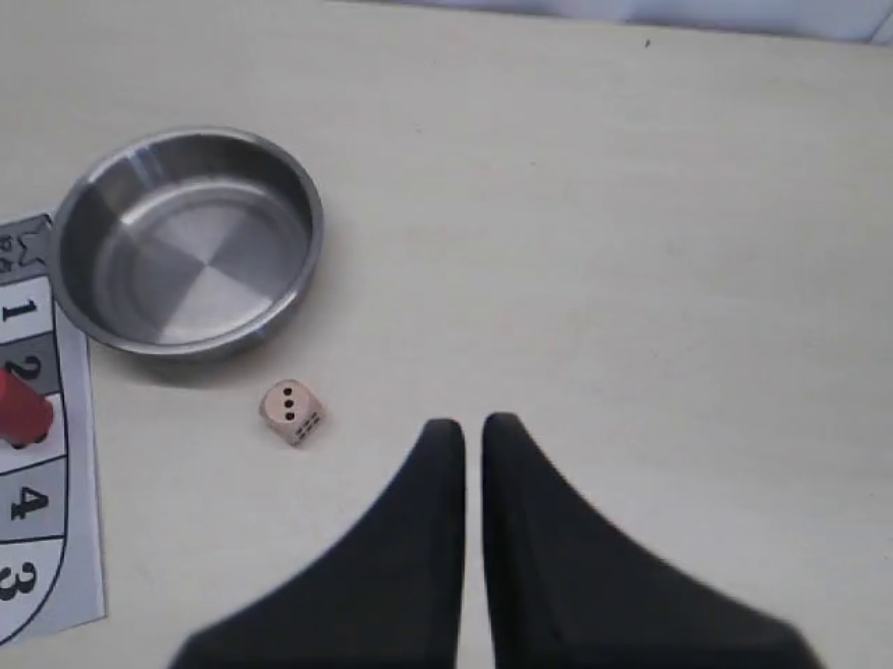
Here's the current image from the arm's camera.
Prompt: Determine the 3D coordinates of the die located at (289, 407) in the camera frame, defined as x right, y down, z forward, and express them in m.
Response: [-0.097, 0.063, 0.430]

